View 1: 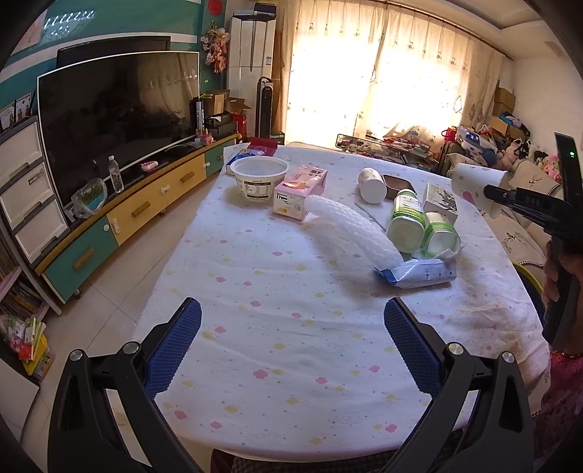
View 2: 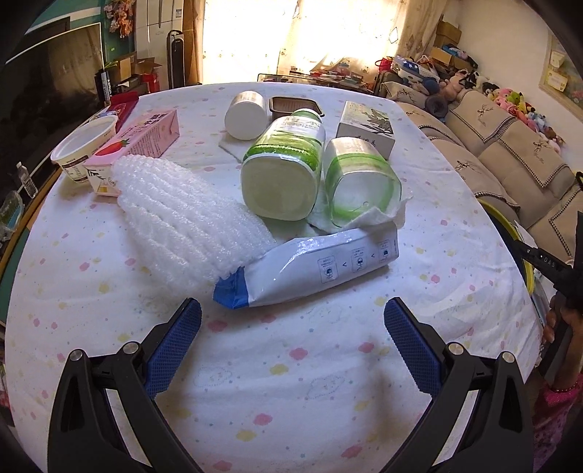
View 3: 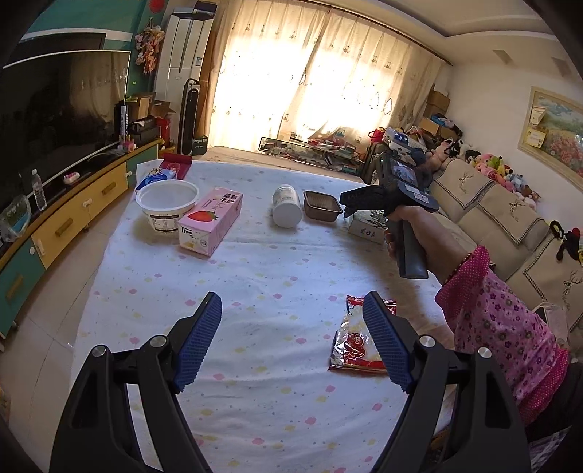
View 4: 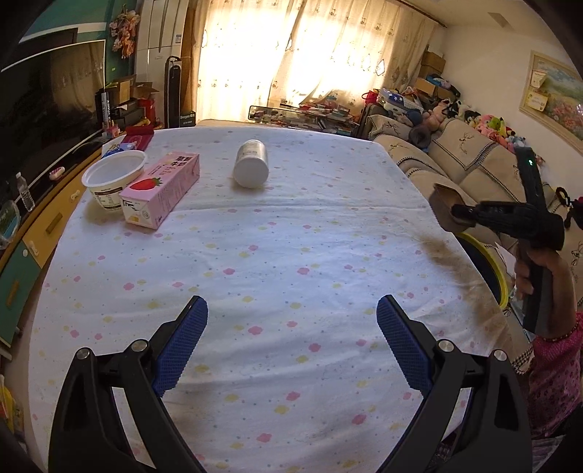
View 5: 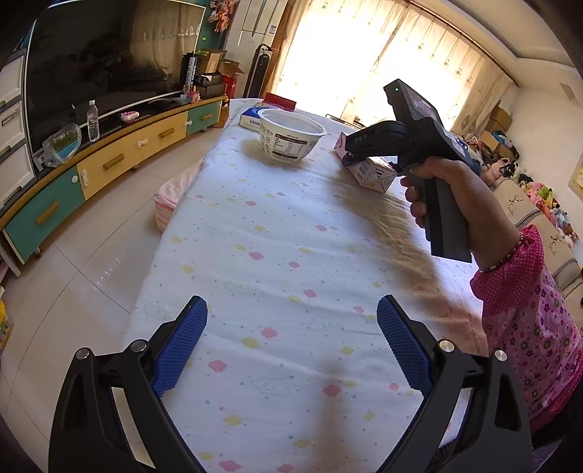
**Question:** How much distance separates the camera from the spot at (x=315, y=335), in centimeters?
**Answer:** approx. 13.3 centimeters

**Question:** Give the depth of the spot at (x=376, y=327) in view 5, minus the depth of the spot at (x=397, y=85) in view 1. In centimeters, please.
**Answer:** -187.7 centimeters

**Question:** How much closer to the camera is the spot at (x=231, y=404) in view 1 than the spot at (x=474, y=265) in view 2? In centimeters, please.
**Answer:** 3.5 centimeters

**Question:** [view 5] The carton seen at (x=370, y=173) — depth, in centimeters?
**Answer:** approx. 27.2 centimeters

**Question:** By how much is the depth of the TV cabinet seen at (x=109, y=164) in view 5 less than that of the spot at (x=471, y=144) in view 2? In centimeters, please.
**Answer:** 32.4 centimeters

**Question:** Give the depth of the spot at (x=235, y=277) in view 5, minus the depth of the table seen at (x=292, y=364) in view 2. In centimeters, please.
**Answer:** 3.6 centimeters

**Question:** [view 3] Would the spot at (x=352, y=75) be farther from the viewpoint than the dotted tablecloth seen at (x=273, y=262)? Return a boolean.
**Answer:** true

